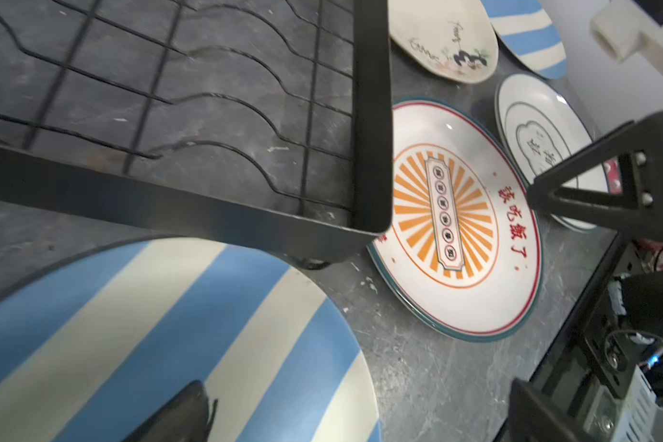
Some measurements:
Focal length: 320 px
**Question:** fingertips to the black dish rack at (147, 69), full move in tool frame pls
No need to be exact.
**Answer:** 13 cm left, 7 cm up and 15 cm forward.

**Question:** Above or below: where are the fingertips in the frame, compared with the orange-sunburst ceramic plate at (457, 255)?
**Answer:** Below.

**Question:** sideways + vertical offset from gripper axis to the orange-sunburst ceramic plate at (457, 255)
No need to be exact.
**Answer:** 9 cm right and 7 cm down.

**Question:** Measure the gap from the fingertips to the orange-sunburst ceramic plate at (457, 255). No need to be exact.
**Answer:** Around 20 cm.

